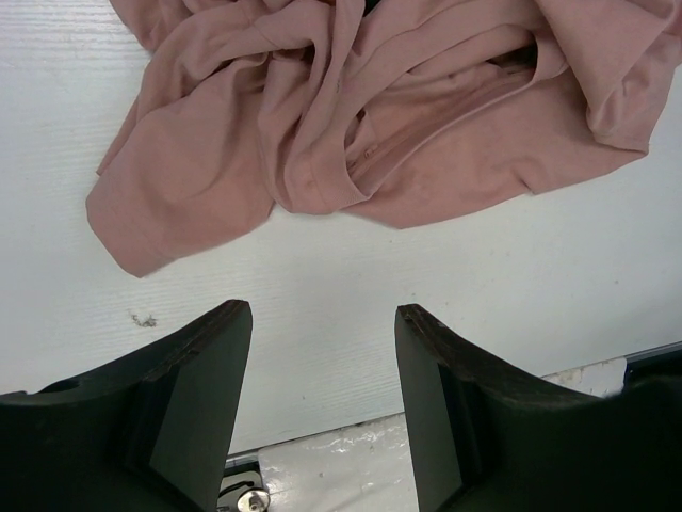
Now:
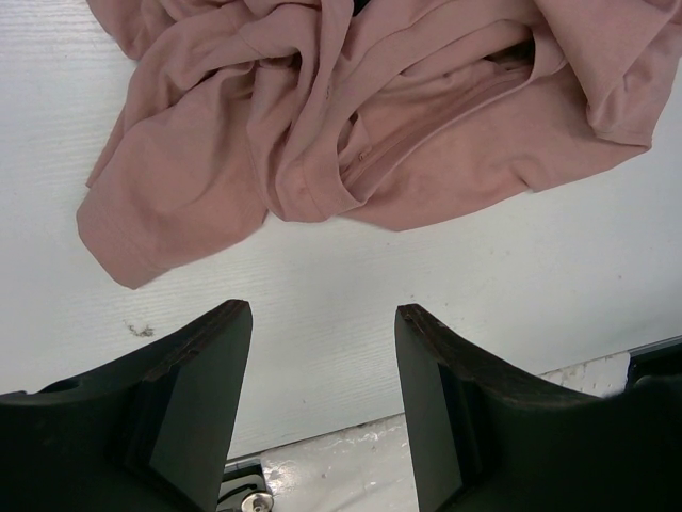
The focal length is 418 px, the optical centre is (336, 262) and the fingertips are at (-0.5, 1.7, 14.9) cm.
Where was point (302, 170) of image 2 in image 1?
[310, 163]
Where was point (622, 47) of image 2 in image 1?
[622, 51]
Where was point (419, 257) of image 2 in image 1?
[420, 256]
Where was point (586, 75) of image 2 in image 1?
[587, 78]
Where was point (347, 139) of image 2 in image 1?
[354, 135]
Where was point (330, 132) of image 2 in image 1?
[339, 127]
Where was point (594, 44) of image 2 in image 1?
[594, 47]
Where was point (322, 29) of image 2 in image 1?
[335, 23]
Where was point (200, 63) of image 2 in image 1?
[215, 53]
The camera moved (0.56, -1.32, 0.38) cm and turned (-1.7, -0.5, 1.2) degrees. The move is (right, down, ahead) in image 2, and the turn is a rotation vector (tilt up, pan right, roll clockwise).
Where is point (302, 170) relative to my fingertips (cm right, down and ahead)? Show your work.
Same point in image 1: (310, 163)
Lens distortion: small
With the camera's turn undone = (310, 163) rotated by (1.7, 0.5, -1.2) degrees = (311, 150)
Parallax in y = 150 − 170 = -20 px
Pixels from centre = 150 − 262 = -112 px
Depth = (focal length × move down − pixels from centre × move ahead) / parallax = (418 × (-1.32) − (-112) × 0.38) / (-20) = (-551.76 − (-42.56)) / (-20) = -509.2 / (-20) = 25.5 cm
Right of the camera = (x − centre x) × depth / focal length = (302 − 336) × 25.5 / 418 = -2.1 cm
Down from the camera = (y − centre y) × depth / focal length = (170 − 262) × 25.5 / 418 = -5.6 cm
From the fingertips = (right, down, depth) − fingertips = (-2.1, -5.6, 25.5) − (-0.5, 1.7, 14.9) = (-1.6, -7.3, 10.6) cm
Between the fingers? no
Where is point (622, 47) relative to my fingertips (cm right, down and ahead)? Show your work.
Same point in image 1: (622, 51)
Lens distortion: small
With the camera's turn undone = (622, 51) rotated by (1.7, 0.5, -1.2) degrees = (627, 28)
Parallax in y = 28 − 47 = -19 px
Pixels from centre = 28 − 262 = -234 px
Depth = (focal length × move down − pixels from centre × move ahead) / parallax = (418 × (-1.32) − (-234) × 0.38) / (-19) = (-551.76 − (-88.92)) / (-19) = -462.84 / (-19) = 24.4 cm
Right of the camera ≈ 16.9 cm
Down from the camera ≈ -12.7 cm
From the fingertips = (right, down, depth) − fingertips = (16.9, -12.7, 24.4) − (-0.5, 1.7, 14.9) = (17.4, -14.4, 9.5) cm
Between the fingers? no
